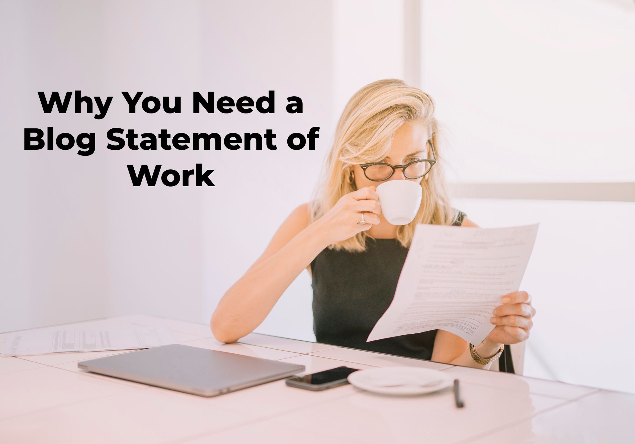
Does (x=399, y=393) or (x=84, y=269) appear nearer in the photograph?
(x=399, y=393)

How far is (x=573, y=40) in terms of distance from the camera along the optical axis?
2309 mm

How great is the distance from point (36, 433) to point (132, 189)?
265 centimetres

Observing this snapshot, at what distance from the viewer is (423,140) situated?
1.45 m

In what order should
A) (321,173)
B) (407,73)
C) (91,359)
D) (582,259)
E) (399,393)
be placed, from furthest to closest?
(407,73), (582,259), (321,173), (91,359), (399,393)

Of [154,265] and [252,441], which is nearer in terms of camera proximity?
[252,441]

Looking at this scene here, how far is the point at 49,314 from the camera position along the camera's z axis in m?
2.83

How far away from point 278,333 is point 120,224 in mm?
1079

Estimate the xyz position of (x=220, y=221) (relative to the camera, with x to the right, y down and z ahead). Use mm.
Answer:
(-557, -4, 3168)

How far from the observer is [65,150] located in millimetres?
2895

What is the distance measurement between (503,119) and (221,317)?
5.98ft

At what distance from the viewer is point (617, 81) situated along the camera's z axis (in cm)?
221

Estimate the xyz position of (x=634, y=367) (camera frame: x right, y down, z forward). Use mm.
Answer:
(1255, 577, 2191)

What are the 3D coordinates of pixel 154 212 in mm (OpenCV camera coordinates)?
(-932, -55, 3170)

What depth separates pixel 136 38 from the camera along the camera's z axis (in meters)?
3.12

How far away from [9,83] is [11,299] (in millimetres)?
1048

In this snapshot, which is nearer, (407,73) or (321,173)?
(321,173)

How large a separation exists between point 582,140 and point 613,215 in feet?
1.12

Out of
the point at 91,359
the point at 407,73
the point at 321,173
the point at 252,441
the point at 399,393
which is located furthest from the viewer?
the point at 407,73

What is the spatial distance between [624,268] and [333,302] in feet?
4.55

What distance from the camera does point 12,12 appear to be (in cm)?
268

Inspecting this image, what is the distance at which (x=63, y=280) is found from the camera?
2.90 m

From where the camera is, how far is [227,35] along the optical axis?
122 inches
